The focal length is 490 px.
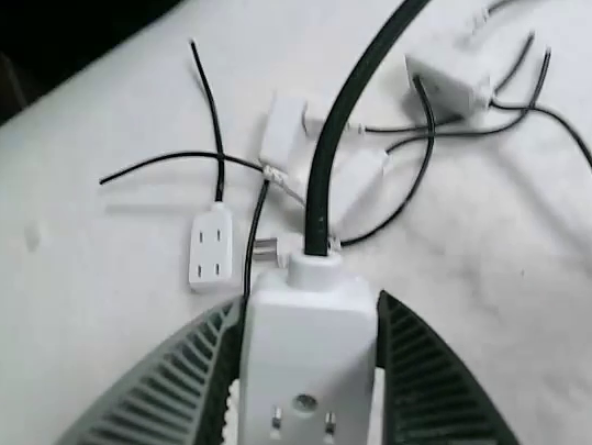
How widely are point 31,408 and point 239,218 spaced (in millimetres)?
181

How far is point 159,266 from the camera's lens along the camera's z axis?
328mm

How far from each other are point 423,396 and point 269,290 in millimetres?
39

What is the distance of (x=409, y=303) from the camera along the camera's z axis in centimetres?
27.9

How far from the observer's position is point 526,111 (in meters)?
0.294

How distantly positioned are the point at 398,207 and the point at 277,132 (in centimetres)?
8.6

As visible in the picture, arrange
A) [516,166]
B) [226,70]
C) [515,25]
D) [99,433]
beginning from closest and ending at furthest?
[99,433] → [516,166] → [515,25] → [226,70]

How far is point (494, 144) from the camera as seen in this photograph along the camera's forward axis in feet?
0.966

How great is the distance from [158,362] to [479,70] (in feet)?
0.810

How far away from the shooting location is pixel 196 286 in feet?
0.991

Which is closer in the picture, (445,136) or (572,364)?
(572,364)

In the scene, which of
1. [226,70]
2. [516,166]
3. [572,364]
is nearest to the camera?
[572,364]

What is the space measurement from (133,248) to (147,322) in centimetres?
5.3

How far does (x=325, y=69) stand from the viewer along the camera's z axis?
34.1 centimetres

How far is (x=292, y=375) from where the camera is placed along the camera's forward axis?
10.9 centimetres

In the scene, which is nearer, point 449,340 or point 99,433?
point 99,433

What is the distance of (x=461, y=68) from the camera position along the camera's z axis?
0.914ft

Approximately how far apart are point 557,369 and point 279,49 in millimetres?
265

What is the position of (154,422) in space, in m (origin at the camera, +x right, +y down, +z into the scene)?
(-0.024, 0.034, 0.085)

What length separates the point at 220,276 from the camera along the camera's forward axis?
0.294 m

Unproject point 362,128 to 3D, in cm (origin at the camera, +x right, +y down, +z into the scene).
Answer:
(4.3, -6.1, 31.9)

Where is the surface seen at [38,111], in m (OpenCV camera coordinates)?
(-0.209, -0.090, 0.402)

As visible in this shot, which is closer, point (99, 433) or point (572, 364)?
point (99, 433)
